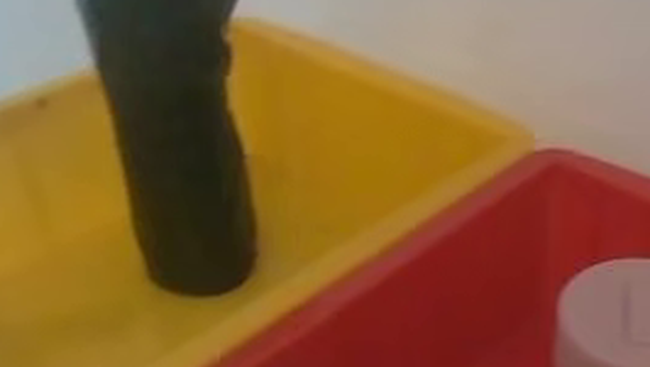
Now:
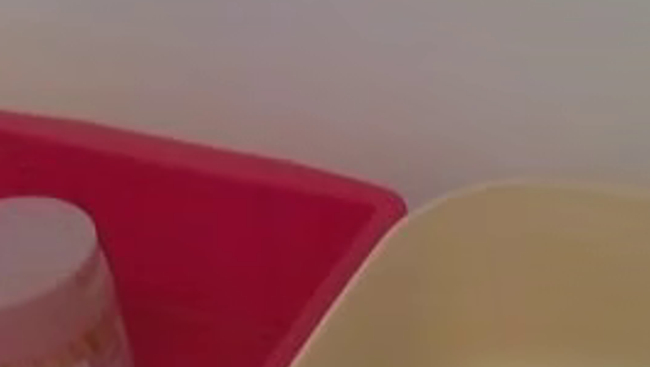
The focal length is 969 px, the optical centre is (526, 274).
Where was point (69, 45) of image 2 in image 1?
[632, 98]
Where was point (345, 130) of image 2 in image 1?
out of view
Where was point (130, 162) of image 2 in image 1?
out of view
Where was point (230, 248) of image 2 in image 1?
out of view
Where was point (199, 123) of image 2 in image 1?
out of view
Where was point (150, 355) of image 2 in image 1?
out of view
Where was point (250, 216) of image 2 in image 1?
out of view
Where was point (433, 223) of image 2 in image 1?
out of view
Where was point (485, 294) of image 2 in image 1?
out of view
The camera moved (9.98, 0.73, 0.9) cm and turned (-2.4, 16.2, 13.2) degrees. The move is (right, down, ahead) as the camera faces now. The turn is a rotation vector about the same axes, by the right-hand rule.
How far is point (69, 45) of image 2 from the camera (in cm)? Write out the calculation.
Same point in image 1: (632, 98)
Lens distortion: small
Without the rotation = (632, 98) rotated by (2.4, -16.2, -13.2) degrees = (309, 65)
Parallax in x = 309 - 69 = 240 px
Pixels from centre = 309 - 526 = -217 px
Depth = (focal length * move right - pixels from centre * move ahead) / parallax = (969 * 9.98 - (-217) * 0.9) / 240 = (9670.62 - (-195.3)) / 240 = 9865.92 / 240 = 41.1 cm
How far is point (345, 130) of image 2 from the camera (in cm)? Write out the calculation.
Same point in image 1: out of view, so can't triangulate
Depth: about 39.7 cm
